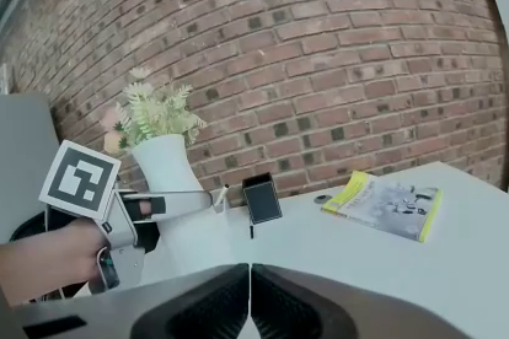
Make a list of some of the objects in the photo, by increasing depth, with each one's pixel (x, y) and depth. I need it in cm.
1. white vase: [194, 242]; 22.9 cm
2. yellow magazine: [408, 211]; 33.9 cm

